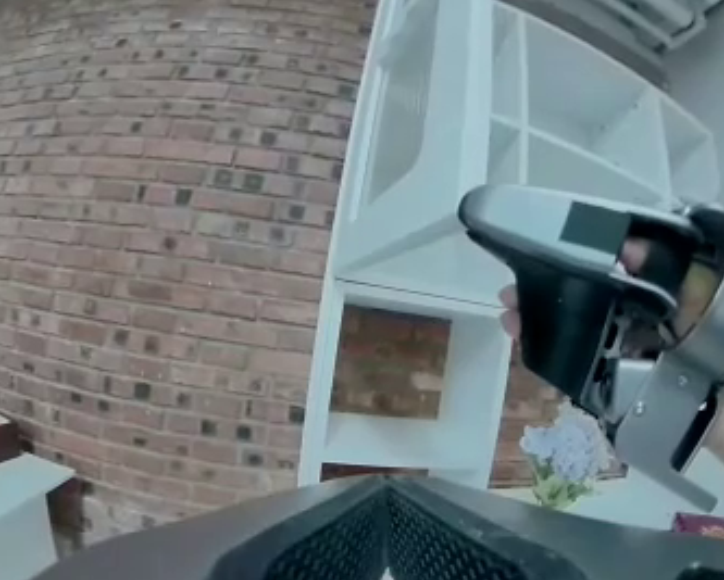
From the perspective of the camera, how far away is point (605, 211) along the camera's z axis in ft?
0.402

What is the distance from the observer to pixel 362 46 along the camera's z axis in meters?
0.820

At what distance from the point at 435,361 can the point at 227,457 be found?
1.798 ft

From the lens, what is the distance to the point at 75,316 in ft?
2.168

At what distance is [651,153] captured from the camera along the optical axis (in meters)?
0.602

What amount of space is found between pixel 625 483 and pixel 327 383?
101.9 centimetres

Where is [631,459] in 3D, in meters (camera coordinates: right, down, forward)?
(0.121, 0.074, 0.109)

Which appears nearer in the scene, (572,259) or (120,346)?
(572,259)

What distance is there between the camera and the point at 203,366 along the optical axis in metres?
0.695

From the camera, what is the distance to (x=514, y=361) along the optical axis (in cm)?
78.8

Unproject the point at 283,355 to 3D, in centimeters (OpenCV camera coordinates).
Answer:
(-17.7, 14.6, 71.9)

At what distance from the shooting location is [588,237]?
0.126 m

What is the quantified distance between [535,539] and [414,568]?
0.146ft

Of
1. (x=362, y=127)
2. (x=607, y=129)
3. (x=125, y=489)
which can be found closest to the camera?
(x=362, y=127)

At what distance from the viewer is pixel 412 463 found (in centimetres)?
43.8

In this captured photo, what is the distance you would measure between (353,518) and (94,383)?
0.878 meters

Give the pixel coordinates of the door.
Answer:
(427, 74)

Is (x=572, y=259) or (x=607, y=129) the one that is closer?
(x=572, y=259)
